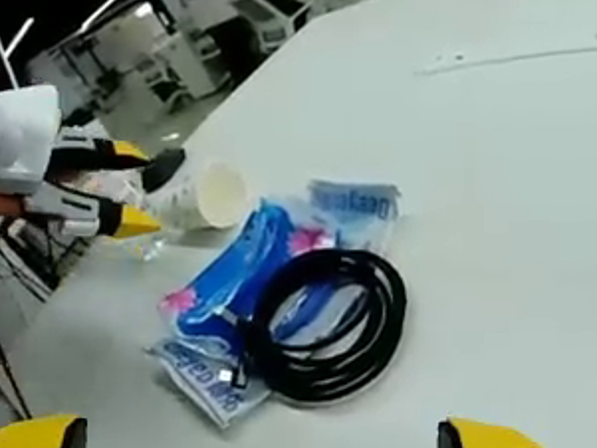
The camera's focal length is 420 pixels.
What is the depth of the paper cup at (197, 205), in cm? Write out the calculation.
Actual span ≈ 6.2 cm
Endpoints: (196, 168), (199, 227)
Span in the image = √((199 - 196)² + (227 - 168)²) = 59 px
Depth = focal length × actual span / span in the image = 420 × 6.2 / 59 = 44.1 cm
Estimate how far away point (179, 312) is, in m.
0.318
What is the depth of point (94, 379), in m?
0.364
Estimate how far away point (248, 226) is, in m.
0.378
